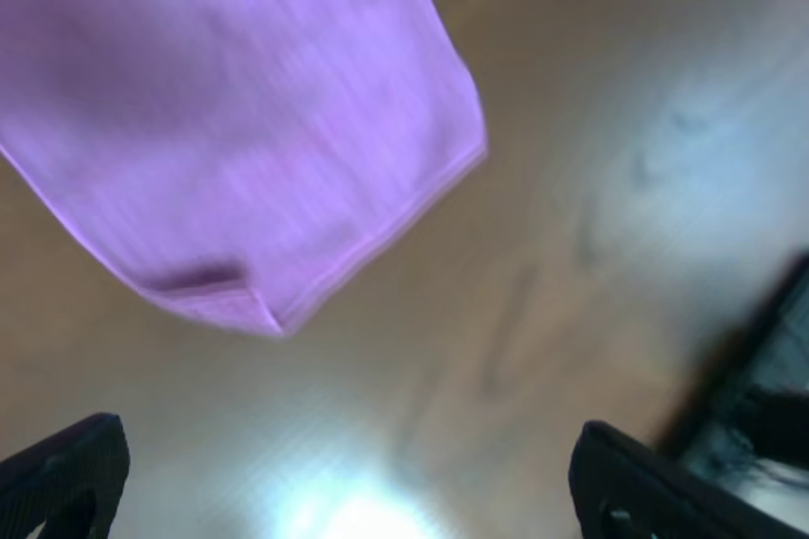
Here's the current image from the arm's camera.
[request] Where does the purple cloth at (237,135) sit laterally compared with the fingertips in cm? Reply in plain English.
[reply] Roughly 7.0 centimetres to the left.
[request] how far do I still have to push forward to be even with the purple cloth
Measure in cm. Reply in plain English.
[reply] Roughly 25.4 centimetres ahead of the tips.
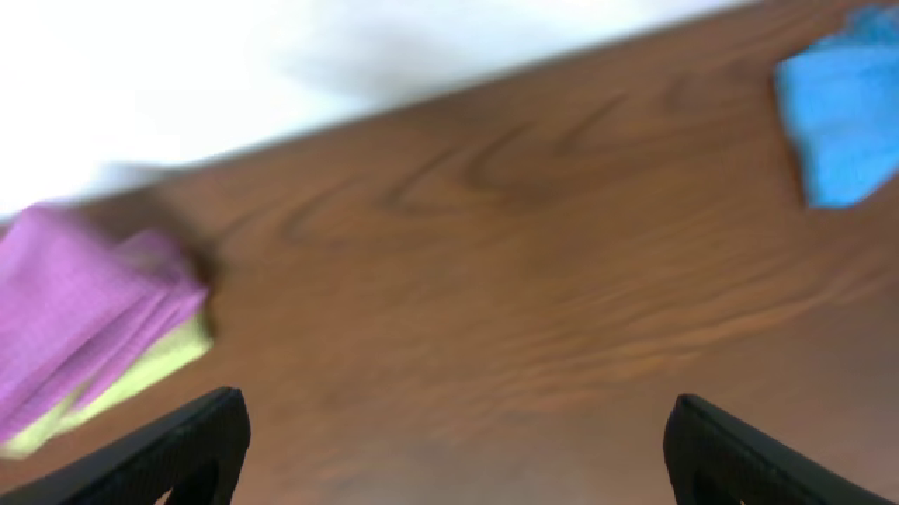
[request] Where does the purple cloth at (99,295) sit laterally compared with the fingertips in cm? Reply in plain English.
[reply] Roughly 27.4 centimetres to the left.
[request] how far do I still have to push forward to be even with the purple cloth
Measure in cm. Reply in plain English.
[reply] Roughly 22.8 centimetres ahead of the tips.
